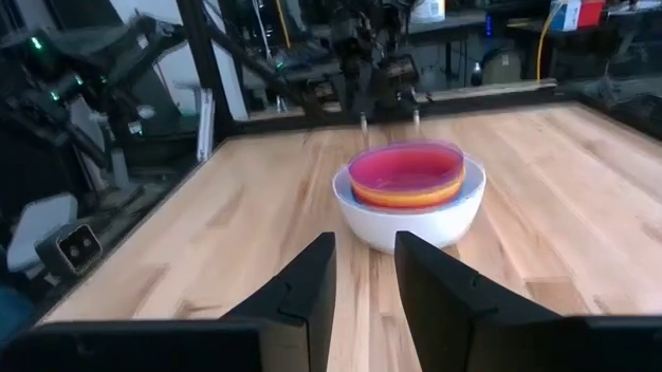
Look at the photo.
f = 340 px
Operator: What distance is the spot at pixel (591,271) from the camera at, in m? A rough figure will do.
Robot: 0.30m
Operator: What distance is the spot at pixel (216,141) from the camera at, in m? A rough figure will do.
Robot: 0.78m
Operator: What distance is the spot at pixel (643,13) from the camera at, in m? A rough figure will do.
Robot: 2.13m
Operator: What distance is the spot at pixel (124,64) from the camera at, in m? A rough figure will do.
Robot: 0.79m
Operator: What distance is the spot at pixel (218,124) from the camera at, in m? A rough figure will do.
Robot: 0.78m
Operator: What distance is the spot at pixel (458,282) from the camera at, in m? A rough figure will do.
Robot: 0.07m
